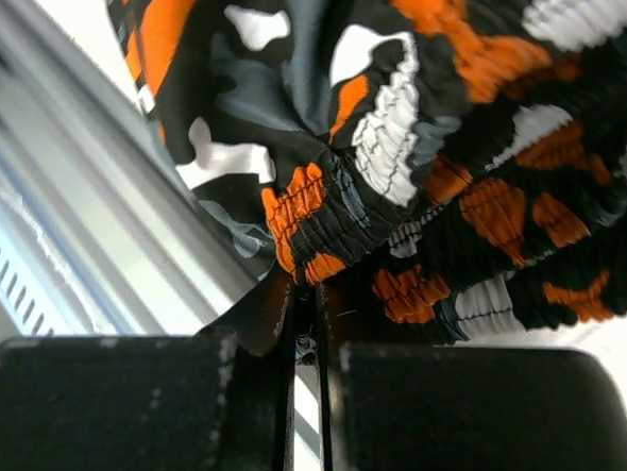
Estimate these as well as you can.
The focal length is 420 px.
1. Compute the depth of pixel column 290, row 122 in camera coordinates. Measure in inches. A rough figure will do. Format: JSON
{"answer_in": 6}
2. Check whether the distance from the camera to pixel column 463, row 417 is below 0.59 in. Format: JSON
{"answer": false}
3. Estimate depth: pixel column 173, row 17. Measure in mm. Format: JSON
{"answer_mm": 154}
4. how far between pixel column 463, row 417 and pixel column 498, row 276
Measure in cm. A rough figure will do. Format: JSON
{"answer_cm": 13}
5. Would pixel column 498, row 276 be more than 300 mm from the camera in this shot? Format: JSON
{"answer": false}
